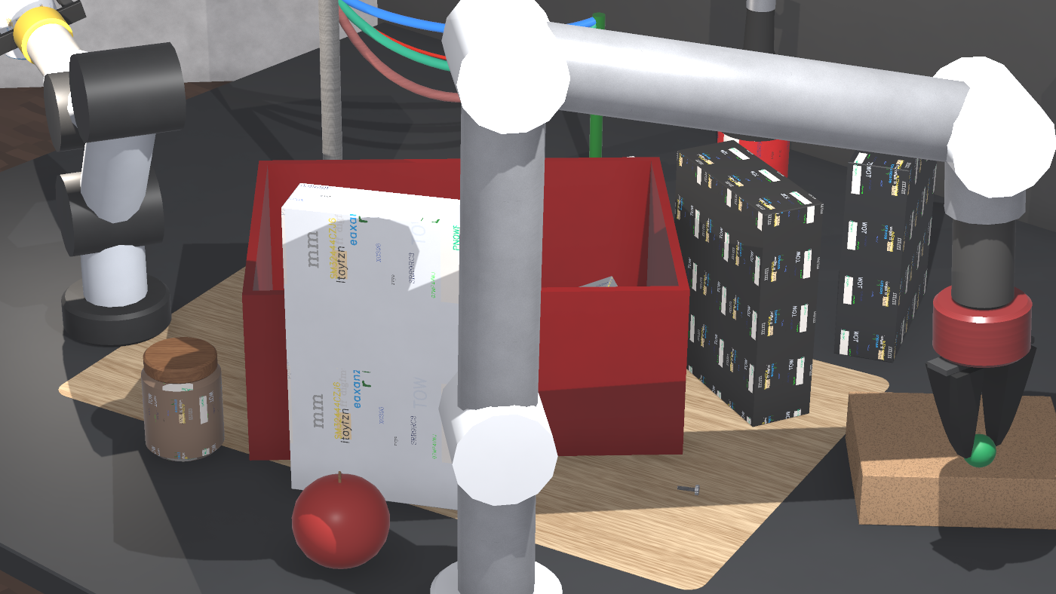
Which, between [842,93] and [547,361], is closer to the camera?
[842,93]

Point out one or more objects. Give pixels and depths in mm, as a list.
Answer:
- jar (182, 399): 2281 mm

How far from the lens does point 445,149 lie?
297.1 centimetres

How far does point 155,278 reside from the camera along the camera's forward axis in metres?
2.577

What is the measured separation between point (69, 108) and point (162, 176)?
32.1 cm

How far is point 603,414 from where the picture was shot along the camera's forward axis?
2315mm

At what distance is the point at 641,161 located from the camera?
2.521 metres

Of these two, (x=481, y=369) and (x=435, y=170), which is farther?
(x=435, y=170)

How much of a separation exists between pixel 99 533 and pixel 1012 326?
80.7cm

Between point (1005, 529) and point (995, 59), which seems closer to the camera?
point (1005, 529)

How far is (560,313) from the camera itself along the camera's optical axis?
226.7 centimetres

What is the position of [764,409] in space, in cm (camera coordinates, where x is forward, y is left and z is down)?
(238.2, -22.3, 10.6)

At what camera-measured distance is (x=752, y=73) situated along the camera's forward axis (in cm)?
188.7

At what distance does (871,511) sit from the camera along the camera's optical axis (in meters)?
2.224

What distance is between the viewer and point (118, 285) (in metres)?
2.509

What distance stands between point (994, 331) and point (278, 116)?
1.277 m

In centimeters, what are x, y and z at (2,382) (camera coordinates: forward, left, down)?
(244.9, 51.0, 8.3)

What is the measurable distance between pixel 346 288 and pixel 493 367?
266 millimetres
